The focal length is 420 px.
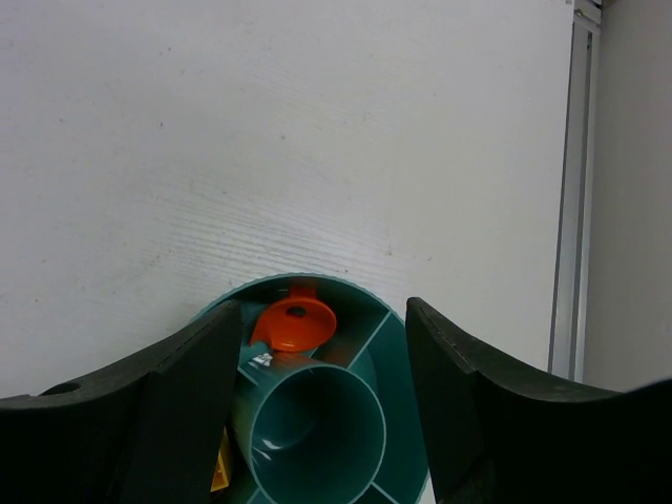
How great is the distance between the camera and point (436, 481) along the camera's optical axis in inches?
4.15

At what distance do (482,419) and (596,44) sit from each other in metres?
0.588

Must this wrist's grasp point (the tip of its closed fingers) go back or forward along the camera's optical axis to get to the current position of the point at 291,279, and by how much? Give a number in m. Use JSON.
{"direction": "forward", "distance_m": 0.072}

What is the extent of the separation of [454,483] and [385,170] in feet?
0.940

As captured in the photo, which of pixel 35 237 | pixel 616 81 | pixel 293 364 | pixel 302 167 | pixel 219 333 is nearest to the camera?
pixel 219 333

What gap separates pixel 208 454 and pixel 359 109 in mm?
302

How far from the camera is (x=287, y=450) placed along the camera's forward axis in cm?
25.7

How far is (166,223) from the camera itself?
281 millimetres

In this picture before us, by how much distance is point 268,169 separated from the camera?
0.313 m

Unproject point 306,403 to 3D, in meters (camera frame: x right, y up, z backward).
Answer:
(-0.021, -0.097, -0.270)

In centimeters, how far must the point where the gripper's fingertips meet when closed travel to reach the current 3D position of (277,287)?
8.8

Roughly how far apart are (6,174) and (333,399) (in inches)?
9.54

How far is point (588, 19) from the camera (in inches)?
19.51

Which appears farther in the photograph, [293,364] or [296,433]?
[296,433]

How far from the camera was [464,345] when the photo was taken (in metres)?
0.097

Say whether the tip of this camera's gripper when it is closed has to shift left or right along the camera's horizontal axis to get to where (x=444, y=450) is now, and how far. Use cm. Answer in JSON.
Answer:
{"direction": "right", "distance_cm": 3.0}

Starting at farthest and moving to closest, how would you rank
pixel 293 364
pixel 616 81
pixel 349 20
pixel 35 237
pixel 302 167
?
pixel 616 81, pixel 349 20, pixel 302 167, pixel 35 237, pixel 293 364

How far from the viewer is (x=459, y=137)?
38.3 cm

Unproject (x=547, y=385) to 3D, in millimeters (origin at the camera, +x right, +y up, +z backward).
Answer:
(36, -23, -71)

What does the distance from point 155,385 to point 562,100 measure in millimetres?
495

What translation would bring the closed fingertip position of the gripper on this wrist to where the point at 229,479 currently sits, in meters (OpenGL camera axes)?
(-0.049, -0.092, -0.054)

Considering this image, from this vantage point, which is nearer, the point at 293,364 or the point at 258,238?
the point at 293,364

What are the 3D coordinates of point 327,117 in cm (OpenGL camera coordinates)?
(-0.9, 11.2, -33.7)

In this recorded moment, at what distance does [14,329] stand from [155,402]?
8.94 inches

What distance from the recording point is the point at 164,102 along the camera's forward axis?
0.293m

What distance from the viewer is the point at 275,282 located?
22.1 centimetres

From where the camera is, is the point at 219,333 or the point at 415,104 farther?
the point at 415,104
